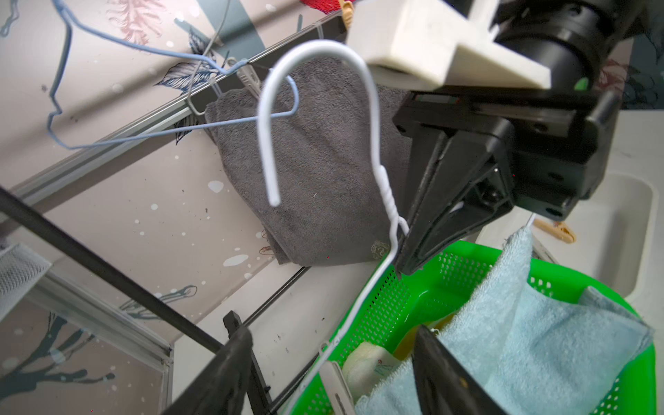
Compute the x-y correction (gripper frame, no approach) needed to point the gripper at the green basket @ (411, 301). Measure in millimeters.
It's 138 mm right and 232 mm down.
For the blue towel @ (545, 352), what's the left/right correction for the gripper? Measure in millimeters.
My estimate is 209 mm right.
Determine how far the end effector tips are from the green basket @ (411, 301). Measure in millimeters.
The gap is 349 mm.
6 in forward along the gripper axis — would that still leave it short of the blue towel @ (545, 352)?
nope
